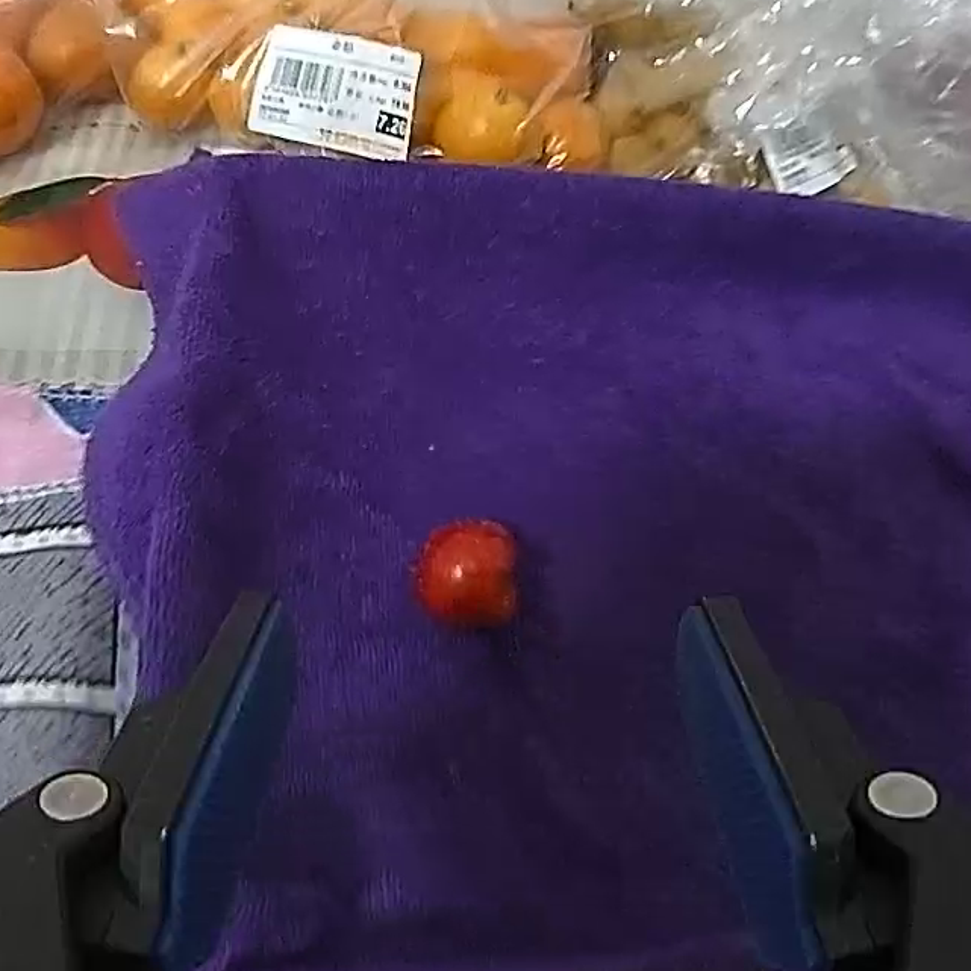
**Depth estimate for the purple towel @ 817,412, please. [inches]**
about 10.3 inches

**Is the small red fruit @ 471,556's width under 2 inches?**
yep

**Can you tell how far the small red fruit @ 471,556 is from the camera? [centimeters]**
about 19.5 centimeters

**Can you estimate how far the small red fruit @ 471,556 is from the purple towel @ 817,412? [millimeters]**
about 124 millimeters

